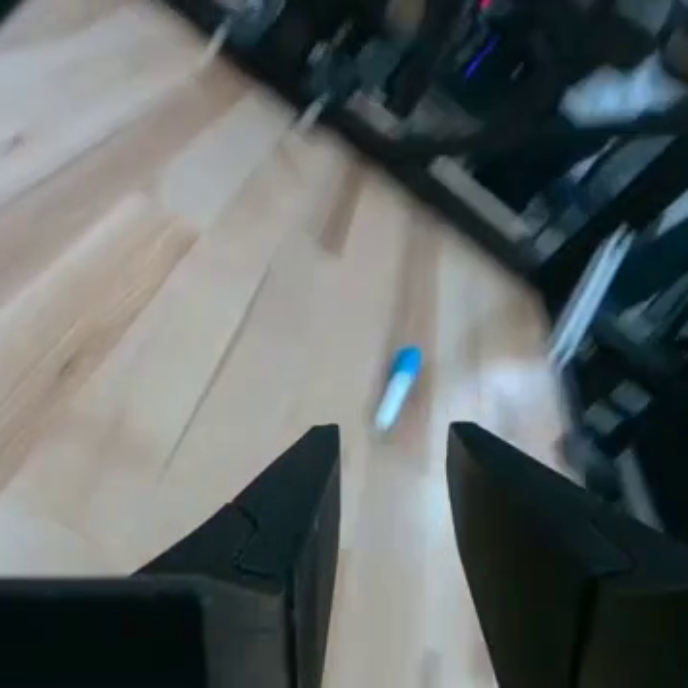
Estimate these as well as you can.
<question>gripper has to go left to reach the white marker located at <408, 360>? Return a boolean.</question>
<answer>False</answer>
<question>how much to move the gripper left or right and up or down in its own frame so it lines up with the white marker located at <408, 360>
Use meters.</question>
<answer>0.032 meters to the right and 0.092 meters down.</answer>
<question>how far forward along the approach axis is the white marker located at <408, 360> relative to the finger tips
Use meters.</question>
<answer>~0.282 meters.</answer>
